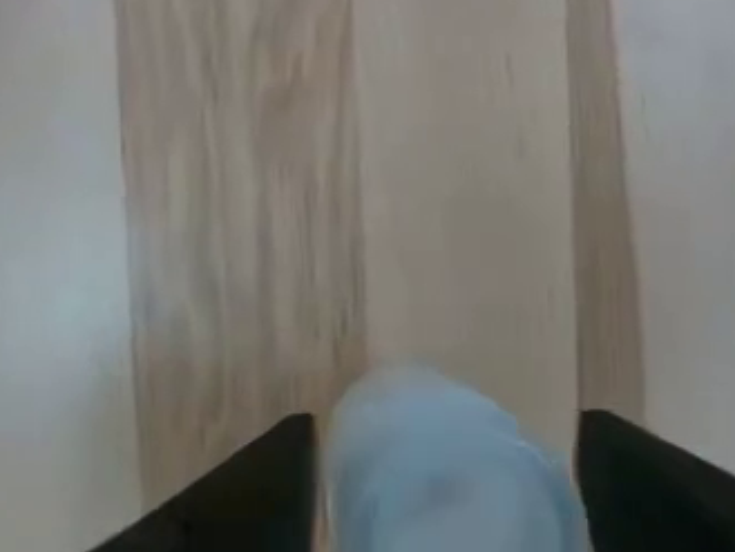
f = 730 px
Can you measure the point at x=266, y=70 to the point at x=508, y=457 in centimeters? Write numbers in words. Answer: Nine centimetres.
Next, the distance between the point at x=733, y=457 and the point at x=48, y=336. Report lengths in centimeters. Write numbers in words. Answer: Fifteen centimetres.
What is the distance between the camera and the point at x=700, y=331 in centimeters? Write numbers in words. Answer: Fifteen centimetres.
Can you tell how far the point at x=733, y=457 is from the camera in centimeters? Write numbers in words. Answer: Fifteen centimetres.
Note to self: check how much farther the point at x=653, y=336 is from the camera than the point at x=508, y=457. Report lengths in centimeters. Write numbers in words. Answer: Seven centimetres.
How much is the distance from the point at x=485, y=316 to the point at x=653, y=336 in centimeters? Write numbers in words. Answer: Four centimetres.
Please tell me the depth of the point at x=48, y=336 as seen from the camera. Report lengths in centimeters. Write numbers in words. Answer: Fourteen centimetres.
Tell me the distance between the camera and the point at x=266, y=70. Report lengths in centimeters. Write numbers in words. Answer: Fifteen centimetres.
